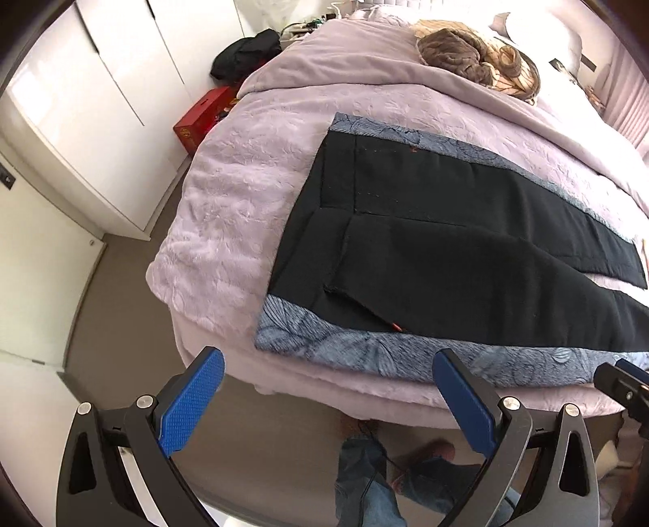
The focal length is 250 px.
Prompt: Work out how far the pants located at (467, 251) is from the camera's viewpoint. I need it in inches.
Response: about 9.4 in

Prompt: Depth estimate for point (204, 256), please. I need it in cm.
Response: about 27.9 cm

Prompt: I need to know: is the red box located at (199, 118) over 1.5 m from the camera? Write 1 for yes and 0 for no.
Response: 0

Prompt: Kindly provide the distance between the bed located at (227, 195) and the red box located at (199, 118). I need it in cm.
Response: about 93.7 cm

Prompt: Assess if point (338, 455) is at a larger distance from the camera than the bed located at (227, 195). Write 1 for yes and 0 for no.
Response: 1

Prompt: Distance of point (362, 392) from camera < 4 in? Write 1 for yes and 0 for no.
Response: 0

